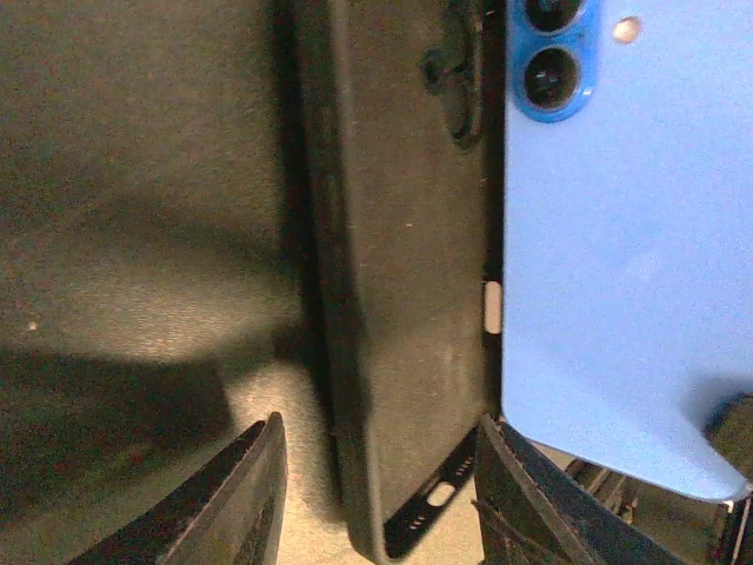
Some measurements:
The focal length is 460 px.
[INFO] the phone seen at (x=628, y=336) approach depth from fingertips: 3.8 centimeters
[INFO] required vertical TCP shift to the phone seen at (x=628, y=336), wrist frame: Up by 0.4 centimeters
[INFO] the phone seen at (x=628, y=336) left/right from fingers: Right by 6.8 centimeters
